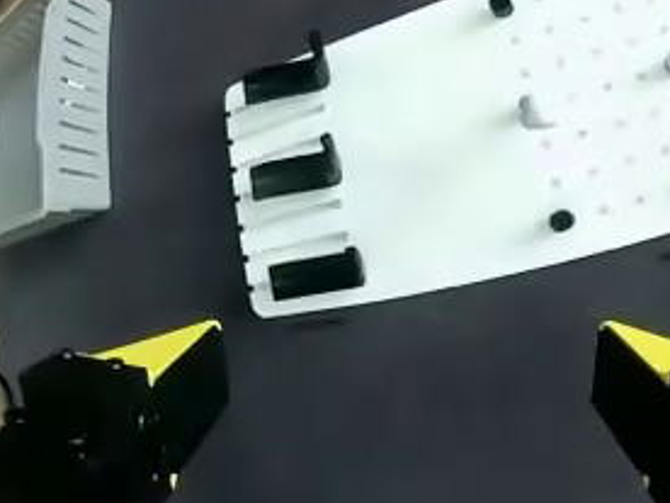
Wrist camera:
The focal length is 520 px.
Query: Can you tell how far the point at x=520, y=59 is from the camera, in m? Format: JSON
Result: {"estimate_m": 0.244}
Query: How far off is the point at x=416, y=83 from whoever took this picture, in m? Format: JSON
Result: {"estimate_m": 0.276}
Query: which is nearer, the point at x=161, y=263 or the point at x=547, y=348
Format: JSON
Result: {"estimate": "point at x=547, y=348"}
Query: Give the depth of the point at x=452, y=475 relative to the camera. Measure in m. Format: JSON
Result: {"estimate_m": 0.277}
